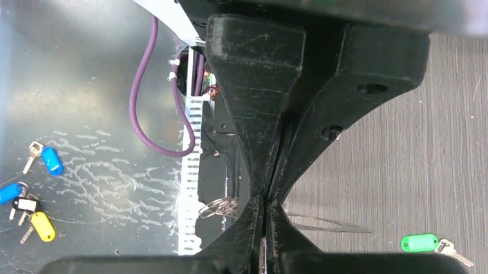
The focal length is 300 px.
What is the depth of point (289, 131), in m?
0.111
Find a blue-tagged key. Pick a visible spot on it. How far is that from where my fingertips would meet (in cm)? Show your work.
Where the fingertips would meet: at (264, 205), depth ~ 14.9 cm
Blue-tagged key: at (51, 159), depth ~ 46.2 cm
Forward = object depth - fingertip depth = 46.2 - 14.9 = 31.3 cm
Right of the fingertips ~ -33.9 cm
Down from the fingertips ~ -3.4 cm
Distance = sqrt(forward**2 + right**2 + down**2) = sqrt(31.3**2 + (-33.9)**2 + (-3.4)**2) = 46.3 cm
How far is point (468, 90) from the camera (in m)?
0.418
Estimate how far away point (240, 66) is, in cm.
6.9
